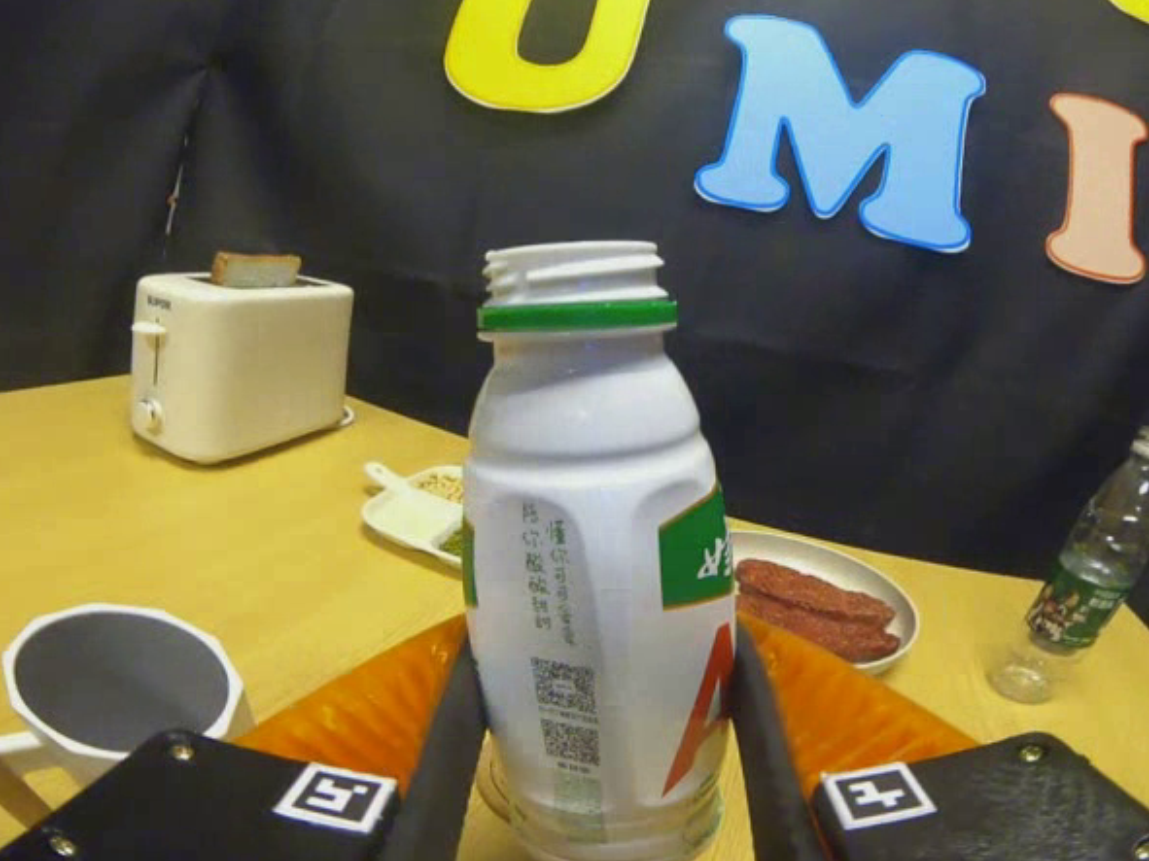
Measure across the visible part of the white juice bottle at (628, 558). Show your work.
Real size ≈ 4.7 cm
Edge pixels: (466, 567), (730, 554)
Apparent size = √((730 − 466)² + (567 − 554)²) = 264 px
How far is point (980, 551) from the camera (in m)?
0.686
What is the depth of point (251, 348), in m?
0.492
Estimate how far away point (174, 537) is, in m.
0.354
